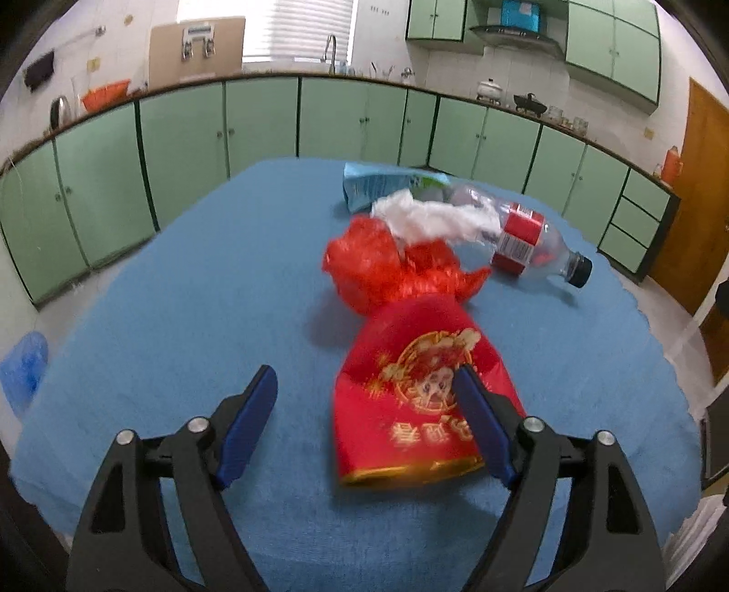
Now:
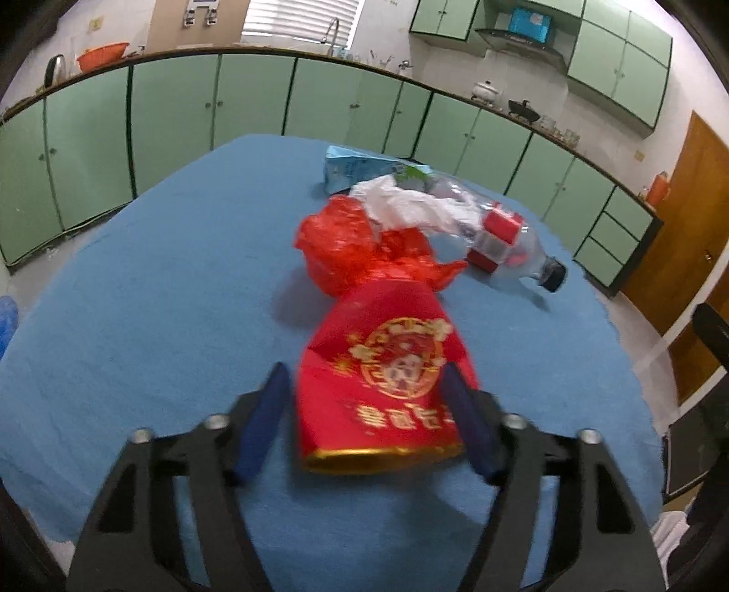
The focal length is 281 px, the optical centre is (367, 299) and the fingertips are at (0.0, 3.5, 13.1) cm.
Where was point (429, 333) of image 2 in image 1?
[458, 344]
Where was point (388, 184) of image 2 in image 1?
[406, 199]
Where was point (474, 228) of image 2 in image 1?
[495, 233]
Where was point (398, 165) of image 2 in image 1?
[415, 177]
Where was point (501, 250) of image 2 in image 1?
[525, 251]
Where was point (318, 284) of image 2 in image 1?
[349, 305]
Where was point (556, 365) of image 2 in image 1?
[587, 361]
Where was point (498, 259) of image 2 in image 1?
[523, 260]
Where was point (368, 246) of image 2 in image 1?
[394, 263]
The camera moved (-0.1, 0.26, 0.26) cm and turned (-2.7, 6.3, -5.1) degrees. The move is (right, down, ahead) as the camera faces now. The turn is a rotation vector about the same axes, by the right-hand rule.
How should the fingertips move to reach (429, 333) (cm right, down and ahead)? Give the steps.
In image 1: (458, 344)
Lens distortion: small
With the camera's turn undone = (458, 344) rotated by (2.7, -6.3, 5.1) degrees = (421, 336)
Disparity in x = 421 − 429 = -8 px, too small to triangulate
Estimated depth ≈ 11.6 cm
Right of the camera = (x − centre x) × depth / focal length = (429 − 367) × 11.6 / 281 = 2.6 cm
Down from the camera = (y − centre y) × depth / focal length = (333 − 299) × 11.6 / 281 = 1.4 cm
From the fingertips = (right, down, depth) − fingertips = (2.6, 1.4, 11.6) − (0.0, 3.5, 13.1) = (2.6, -2.1, -1.5) cm
Is that point where the fingertips would close? no
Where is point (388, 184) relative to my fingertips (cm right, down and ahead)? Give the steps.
In image 1: (406, 199)
Lens distortion: small
With the camera's turn undone = (406, 199) rotated by (2.7, -6.3, 5.1) degrees = (385, 188)
Disparity in y = 188 − 184 = 4 px, too small to triangulate
Estimated depth ≈ 16.4 cm
Right of the camera ≈ 1.3 cm
Down from the camera ≈ -7.1 cm
From the fingertips = (right, down, depth) − fingertips = (1.3, -7.1, 16.4) − (0.0, 3.5, 13.1) = (1.3, -10.6, 3.3) cm
Is that point where the fingertips would close? no
